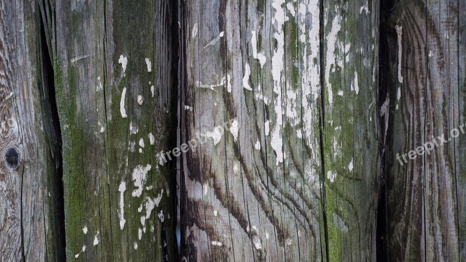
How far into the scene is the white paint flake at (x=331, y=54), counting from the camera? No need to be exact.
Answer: I'd estimate 339 mm.
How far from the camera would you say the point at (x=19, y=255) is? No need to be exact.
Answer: About 354 mm from the camera.
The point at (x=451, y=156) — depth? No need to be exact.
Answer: 354 mm or so.
